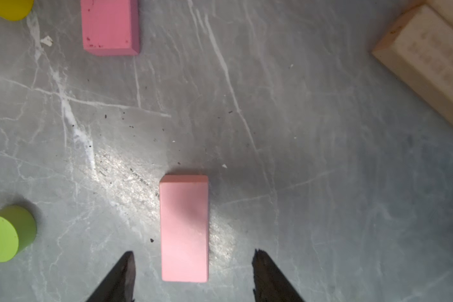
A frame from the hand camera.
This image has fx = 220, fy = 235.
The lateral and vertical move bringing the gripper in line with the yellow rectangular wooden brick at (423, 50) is 4.7 in right and 3.0 in up.
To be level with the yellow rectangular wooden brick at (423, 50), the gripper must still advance 2.2 in.
